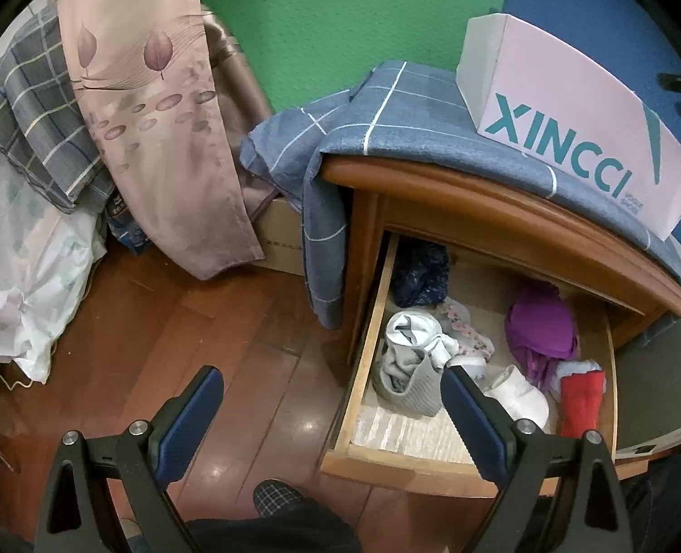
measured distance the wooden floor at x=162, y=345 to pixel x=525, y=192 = 73.0 centimeters
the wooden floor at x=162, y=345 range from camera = 56.7 centimeters
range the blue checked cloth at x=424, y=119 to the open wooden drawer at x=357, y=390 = 23.6 centimeters
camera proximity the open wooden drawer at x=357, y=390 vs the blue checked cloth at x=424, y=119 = the blue checked cloth
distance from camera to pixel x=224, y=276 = 69.0 centimeters
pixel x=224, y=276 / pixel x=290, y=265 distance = 18.6 centimeters
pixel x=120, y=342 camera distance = 55.6 centimeters
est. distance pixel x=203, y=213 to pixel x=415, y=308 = 45.0 centimeters
